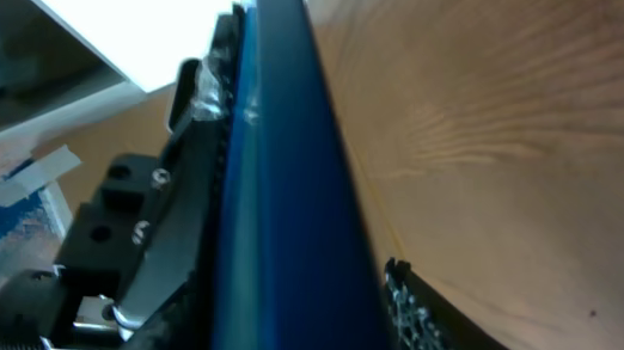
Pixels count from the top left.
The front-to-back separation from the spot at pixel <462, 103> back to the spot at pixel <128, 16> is 4.7 in.
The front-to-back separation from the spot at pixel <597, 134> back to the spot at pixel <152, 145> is 19.3 in.
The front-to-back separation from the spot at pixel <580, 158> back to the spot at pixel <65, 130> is 17.3 in.
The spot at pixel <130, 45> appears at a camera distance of 22.9 in.
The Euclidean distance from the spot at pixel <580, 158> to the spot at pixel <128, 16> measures 21.0 in.
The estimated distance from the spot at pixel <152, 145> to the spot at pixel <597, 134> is 27.7 in.
